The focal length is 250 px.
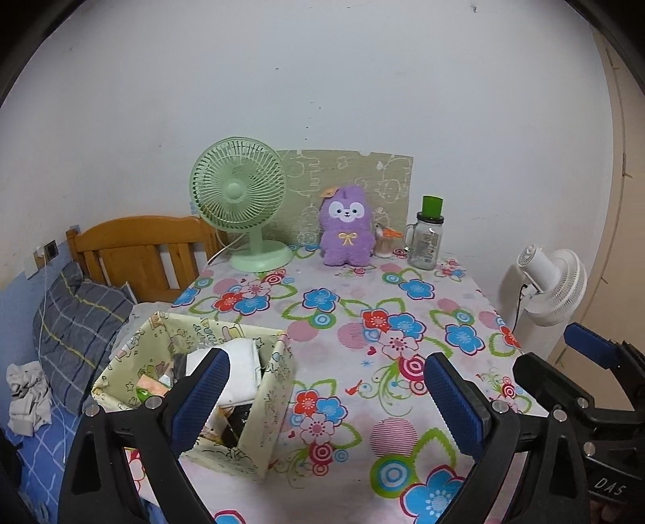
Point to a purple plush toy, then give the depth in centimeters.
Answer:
(345, 225), 60.2 centimeters

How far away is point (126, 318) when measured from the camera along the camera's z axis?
2.263ft

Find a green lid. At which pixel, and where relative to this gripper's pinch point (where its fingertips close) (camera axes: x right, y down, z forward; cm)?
(432,207), offset (26.1, -21.5, 41.4)

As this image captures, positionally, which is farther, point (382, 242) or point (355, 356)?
point (382, 242)

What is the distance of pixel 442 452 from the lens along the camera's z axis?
8.52 inches

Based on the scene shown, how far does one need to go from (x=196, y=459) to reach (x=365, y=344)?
0.30m

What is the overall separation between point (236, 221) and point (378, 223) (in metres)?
0.40

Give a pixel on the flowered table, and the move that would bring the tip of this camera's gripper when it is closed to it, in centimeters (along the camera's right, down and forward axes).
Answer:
(402, 322), offset (14.2, 4.0, 30.3)

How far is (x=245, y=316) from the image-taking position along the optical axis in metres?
0.45

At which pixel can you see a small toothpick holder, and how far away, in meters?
(384, 244), 0.655 meters

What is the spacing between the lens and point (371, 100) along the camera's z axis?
0.54m

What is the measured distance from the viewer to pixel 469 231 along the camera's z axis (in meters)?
0.70

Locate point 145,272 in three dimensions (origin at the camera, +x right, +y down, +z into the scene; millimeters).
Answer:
(-714, -36, 799)

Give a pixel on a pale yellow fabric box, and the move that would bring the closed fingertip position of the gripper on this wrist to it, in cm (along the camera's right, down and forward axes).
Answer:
[265, 387], offset (-5.3, 6.1, 7.5)

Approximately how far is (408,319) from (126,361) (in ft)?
1.50

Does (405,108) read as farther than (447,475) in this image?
Yes

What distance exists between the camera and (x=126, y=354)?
221mm

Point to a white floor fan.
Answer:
(552, 282)

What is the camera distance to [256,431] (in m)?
0.17

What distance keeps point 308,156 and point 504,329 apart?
64.7 cm

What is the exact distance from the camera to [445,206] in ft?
2.21

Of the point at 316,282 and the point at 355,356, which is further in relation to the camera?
the point at 316,282

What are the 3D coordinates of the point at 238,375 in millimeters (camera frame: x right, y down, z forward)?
(-85, 92, 220)
